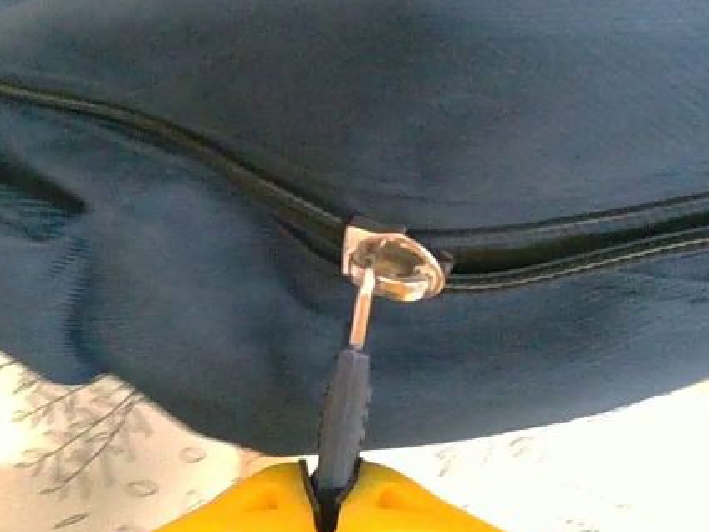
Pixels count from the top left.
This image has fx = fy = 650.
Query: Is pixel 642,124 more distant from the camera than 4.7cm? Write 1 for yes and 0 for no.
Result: 1
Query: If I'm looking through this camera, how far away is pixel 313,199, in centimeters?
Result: It's 9cm away.
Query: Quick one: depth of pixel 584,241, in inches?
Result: The camera is 3in from pixel 584,241.
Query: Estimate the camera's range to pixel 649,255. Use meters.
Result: The depth is 0.08m.
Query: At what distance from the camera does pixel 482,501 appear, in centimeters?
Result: I'd say 18cm.
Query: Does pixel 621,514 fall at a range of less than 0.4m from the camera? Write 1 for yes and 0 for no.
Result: 1
